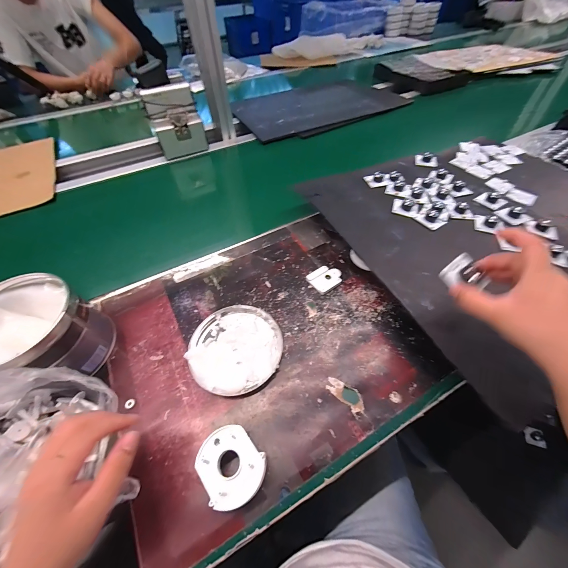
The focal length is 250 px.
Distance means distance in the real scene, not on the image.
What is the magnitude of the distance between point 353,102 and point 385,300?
2.809 ft

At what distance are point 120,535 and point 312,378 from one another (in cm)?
25.7

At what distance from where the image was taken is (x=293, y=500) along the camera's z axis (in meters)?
0.268

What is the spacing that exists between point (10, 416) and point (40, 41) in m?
1.556

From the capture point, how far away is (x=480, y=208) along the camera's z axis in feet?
1.548

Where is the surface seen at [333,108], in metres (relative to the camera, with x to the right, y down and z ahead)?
(0.175, -0.617, 0.891)

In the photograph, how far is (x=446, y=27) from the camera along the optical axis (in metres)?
1.706

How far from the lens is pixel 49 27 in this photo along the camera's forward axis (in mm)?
1042

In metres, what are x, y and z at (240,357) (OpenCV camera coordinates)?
(-0.061, 0.103, 0.356)

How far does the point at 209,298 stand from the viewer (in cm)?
42.2

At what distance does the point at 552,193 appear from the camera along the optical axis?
1.693 ft

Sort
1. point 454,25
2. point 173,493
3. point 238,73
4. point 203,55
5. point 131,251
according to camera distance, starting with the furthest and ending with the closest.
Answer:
point 454,25
point 238,73
point 131,251
point 203,55
point 173,493

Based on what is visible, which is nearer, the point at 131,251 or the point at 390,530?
the point at 390,530

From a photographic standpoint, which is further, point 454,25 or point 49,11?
point 454,25

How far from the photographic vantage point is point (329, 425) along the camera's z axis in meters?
0.306

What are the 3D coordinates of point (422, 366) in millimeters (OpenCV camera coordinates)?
(188, 111, 343)

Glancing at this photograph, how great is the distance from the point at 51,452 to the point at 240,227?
0.946m

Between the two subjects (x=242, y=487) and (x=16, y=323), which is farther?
(x=16, y=323)

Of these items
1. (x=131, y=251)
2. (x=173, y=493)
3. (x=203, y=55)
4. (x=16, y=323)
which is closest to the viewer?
(x=173, y=493)

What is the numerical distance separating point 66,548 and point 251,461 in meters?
0.148

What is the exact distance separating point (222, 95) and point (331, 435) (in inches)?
32.47

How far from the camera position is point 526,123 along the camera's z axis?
1.678 metres

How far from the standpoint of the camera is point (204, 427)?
310 millimetres
